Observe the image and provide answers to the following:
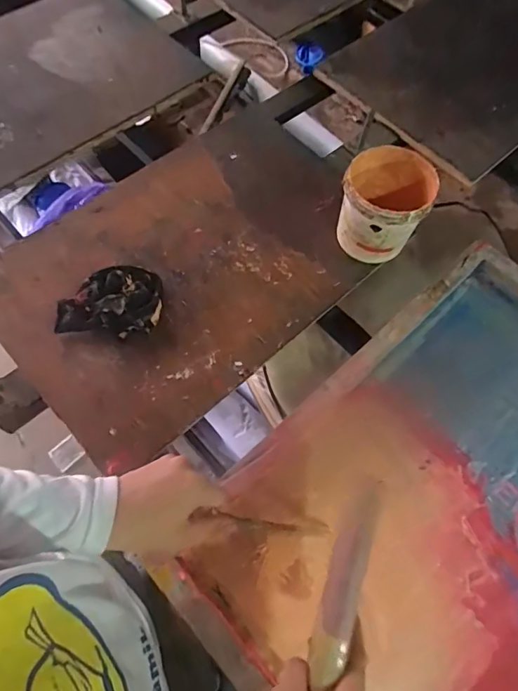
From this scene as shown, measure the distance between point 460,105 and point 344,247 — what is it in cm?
55.2

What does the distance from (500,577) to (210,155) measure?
0.770m

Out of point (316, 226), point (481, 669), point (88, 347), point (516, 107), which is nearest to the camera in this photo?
point (481, 669)

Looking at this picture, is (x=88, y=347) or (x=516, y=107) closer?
(x=88, y=347)

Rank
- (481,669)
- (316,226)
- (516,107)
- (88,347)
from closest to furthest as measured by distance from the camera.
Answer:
(481,669) → (88,347) → (316,226) → (516,107)

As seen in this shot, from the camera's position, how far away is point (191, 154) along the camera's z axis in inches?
32.35

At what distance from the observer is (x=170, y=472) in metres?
0.412

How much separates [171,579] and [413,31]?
118.7cm

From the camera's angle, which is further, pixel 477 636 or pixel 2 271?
pixel 2 271

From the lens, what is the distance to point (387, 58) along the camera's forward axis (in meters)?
1.015

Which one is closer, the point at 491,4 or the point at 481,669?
the point at 481,669

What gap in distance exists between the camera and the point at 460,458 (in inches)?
23.76

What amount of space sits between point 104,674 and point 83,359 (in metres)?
0.395

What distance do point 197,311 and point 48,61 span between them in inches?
25.43

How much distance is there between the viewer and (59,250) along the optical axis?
708 millimetres

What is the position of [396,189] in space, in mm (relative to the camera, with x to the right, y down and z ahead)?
(219, -247, 735)

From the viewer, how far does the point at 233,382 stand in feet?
2.081

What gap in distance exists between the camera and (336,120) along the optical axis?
2.344m

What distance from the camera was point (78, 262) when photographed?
697 mm

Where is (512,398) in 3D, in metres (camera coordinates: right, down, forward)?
(0.356, 0.075, 0.649)

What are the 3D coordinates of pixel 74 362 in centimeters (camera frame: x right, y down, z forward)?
(-25.7, 2.4, 64.3)

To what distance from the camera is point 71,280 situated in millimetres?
684

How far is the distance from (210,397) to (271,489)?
0.481 feet
